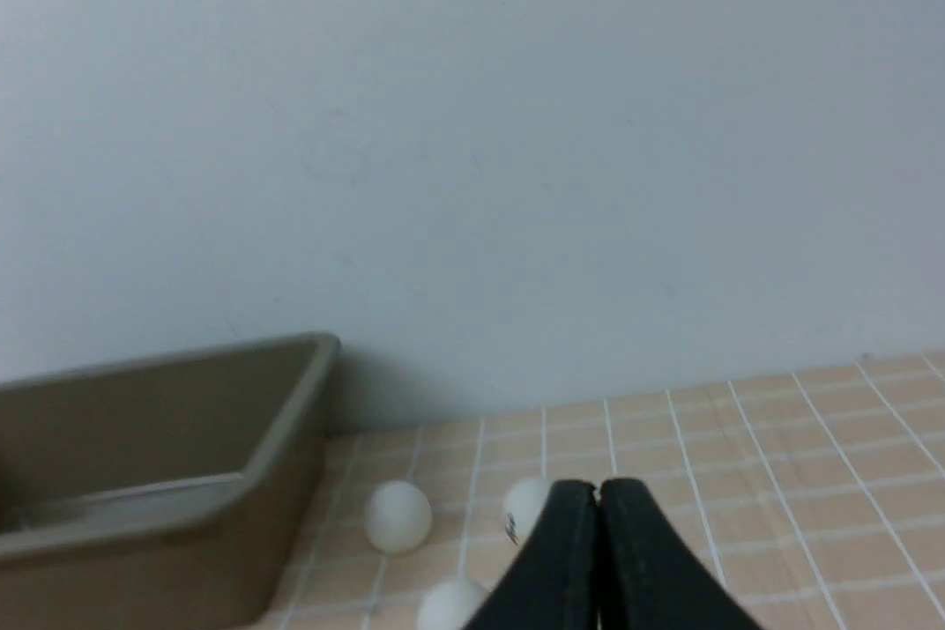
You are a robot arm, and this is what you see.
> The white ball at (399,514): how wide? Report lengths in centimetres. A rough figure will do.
Close to 4 cm.
